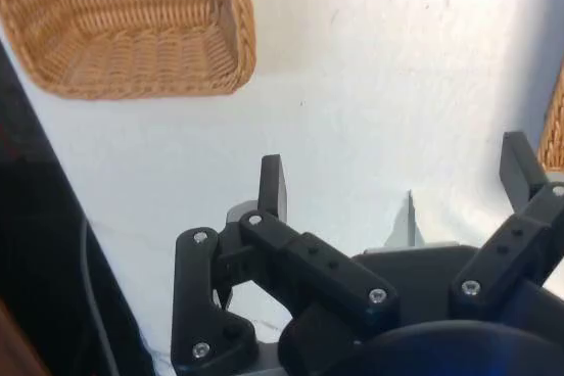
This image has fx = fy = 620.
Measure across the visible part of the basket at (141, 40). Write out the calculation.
Physical size ≈ 19.6 cm
Opposite edges: (9, 42), (255, 42)
Size in the image = 255 − 9 = 246 px
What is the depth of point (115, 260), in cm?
79.5
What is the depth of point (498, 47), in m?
0.574
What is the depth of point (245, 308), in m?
0.858
